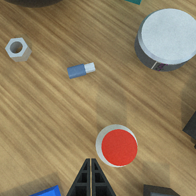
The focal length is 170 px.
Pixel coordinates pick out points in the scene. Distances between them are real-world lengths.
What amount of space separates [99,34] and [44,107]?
14.6 centimetres

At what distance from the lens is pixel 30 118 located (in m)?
0.248

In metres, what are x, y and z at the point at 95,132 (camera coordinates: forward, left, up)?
(0.242, 0.005, -0.051)

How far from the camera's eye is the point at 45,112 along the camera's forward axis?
0.250 m

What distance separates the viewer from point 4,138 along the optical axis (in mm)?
243

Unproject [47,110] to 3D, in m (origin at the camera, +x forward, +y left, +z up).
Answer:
(0.251, 0.077, -0.019)

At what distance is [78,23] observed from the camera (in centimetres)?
28.2

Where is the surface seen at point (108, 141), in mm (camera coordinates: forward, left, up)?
(143, -9, -37)

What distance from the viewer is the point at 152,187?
0.705 feet

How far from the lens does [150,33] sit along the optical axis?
235 mm

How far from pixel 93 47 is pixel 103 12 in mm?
66

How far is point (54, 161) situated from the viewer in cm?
23.4

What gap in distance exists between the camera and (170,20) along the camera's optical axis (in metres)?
0.239

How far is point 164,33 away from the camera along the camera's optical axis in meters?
0.235
